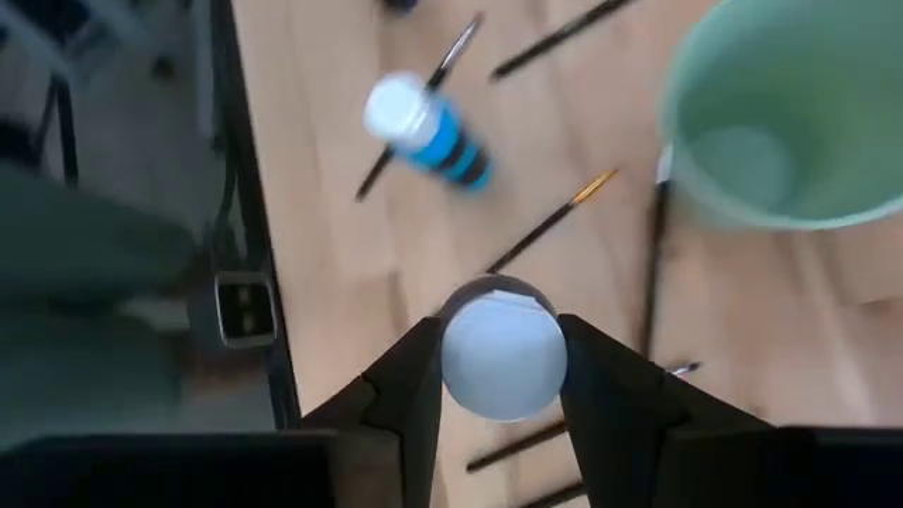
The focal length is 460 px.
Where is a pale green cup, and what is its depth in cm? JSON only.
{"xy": [782, 115], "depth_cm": 20.7}
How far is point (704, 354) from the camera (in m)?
0.236
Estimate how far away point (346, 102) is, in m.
0.321
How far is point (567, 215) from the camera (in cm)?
26.5
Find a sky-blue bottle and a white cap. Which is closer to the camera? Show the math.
Sky-blue bottle: at (412, 119), depth: about 19.8 cm
White cap: at (502, 339), depth: about 9.6 cm
Comparison: 9.6 < 19.8
Closer: white cap
